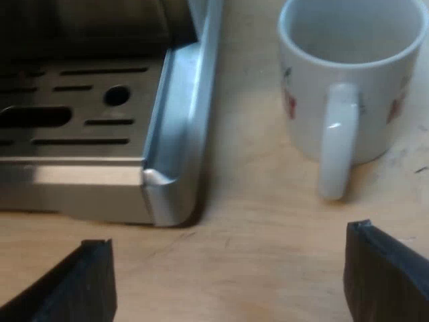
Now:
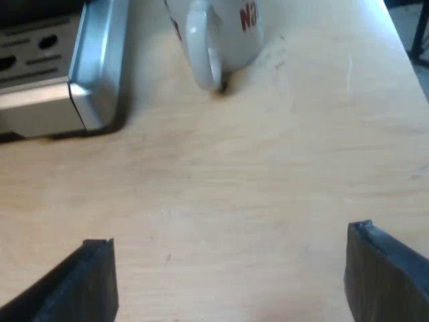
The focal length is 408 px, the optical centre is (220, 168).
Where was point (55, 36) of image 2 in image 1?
[127, 89]
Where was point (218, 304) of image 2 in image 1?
out of view
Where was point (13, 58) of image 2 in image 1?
[69, 111]
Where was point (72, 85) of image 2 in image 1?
[147, 170]
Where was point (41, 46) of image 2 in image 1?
[107, 101]
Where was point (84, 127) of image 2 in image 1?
[151, 221]
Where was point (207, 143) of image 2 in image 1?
[318, 273]
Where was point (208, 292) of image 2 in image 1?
out of view
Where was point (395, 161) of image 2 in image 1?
out of view
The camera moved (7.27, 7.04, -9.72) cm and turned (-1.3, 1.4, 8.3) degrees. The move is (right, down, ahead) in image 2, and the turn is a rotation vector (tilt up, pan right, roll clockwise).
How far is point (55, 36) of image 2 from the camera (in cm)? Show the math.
Same point in image 1: (127, 89)
Lens distortion: small
Corrected for the turn = (127, 89) rotated by (1.3, -1.4, -8.3) degrees = (105, 94)
Disparity in y = 94 - 36 = 58 px
Pixels from centre = 94 - 168 = -74 px
Depth = (focal length * move down - pixels from centre * move ahead) / disparity = (408 * 7.04 - (-74) * (-9.72)) / 58 = (2872.32 - 719.28) / 58 = 2153.04 / 58 = 37.1 cm
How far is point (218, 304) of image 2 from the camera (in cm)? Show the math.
Same point in image 1: out of view, so can't triangulate
Estimated depth ~ 27.7 cm
